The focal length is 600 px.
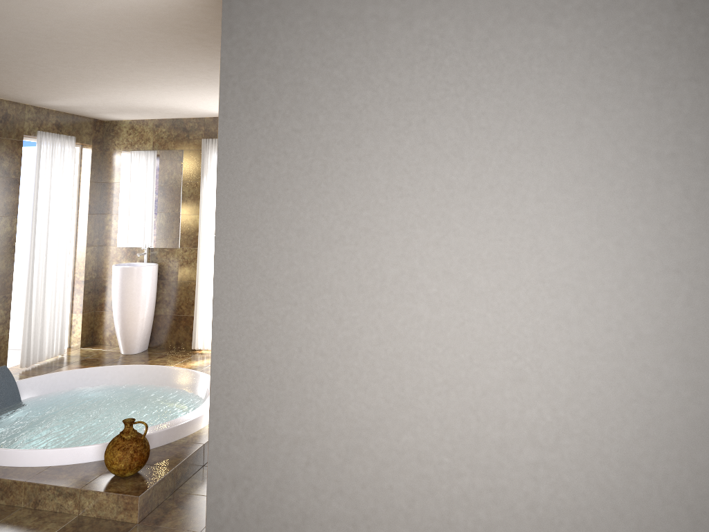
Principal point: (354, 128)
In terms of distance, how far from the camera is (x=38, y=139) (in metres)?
5.87

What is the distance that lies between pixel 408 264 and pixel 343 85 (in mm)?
710

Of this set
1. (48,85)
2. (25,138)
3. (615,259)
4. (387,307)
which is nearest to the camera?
(615,259)

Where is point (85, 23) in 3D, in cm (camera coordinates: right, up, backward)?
(-143, 56, -318)

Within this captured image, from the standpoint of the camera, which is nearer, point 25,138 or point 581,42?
point 581,42

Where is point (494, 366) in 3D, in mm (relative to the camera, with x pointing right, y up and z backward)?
(480, -813, -2047)

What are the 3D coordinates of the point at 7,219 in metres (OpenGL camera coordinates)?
(-3.21, -0.85, -5.53)

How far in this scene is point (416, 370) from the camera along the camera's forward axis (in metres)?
2.11

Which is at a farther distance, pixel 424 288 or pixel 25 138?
pixel 25 138

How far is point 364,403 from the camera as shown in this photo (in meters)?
2.13

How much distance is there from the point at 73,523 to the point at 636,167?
307 cm

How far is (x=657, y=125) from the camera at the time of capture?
2020 millimetres

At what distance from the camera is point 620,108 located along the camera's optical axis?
2.05 meters

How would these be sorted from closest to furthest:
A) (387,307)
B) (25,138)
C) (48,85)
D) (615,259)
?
(615,259) → (387,307) → (48,85) → (25,138)

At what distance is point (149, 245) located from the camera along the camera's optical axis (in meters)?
6.61

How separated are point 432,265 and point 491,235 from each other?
0.23m

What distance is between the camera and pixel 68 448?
330cm

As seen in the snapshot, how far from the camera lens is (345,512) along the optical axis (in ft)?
6.90

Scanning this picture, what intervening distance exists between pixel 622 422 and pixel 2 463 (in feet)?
10.6

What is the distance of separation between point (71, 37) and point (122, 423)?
8.46 feet

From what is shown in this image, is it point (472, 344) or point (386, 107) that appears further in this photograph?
point (386, 107)

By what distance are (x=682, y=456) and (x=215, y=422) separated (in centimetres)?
160

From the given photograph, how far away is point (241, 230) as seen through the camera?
2324mm
